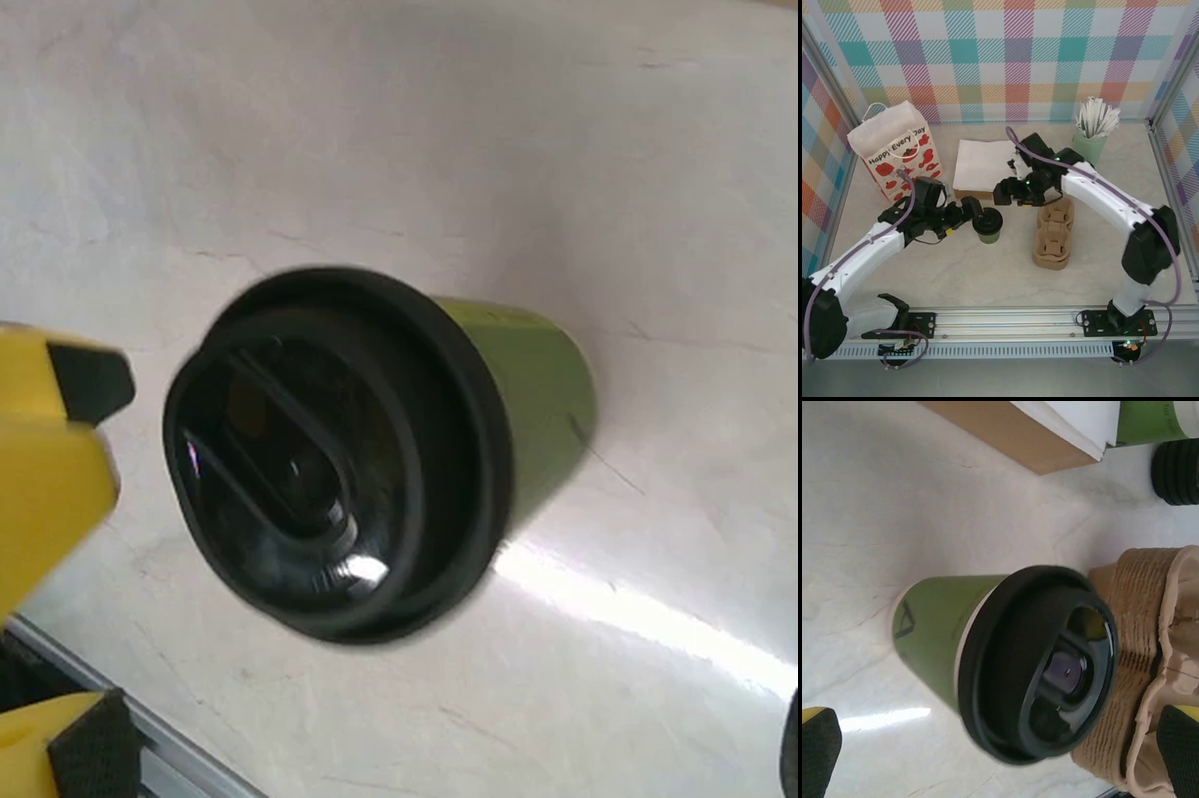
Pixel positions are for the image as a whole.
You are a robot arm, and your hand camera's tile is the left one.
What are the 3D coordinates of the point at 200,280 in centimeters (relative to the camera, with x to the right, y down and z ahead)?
(-8.3, -5.0, 35.3)

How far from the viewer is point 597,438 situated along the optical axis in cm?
26.5

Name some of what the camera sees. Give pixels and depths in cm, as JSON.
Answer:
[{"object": "lidded coffee", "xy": [351, 455], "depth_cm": 17.0}]

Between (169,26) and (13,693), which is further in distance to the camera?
(13,693)

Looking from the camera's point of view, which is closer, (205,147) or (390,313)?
(390,313)

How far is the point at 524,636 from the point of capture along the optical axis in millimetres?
290

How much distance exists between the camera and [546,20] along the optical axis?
257 millimetres

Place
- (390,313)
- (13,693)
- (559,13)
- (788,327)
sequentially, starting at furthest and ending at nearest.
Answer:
(13,693) > (559,13) > (788,327) > (390,313)

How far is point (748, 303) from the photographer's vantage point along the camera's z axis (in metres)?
0.235

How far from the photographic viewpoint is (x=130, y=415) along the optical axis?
0.388 meters

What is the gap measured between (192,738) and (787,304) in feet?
1.079

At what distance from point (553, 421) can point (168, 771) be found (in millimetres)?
305

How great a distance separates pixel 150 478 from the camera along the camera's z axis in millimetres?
386

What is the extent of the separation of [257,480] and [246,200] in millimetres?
181

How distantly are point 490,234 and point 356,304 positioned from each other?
0.114 meters

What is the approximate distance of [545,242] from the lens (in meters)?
0.267

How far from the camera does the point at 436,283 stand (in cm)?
29.1

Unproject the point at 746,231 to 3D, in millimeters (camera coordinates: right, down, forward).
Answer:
(101, -48, 233)
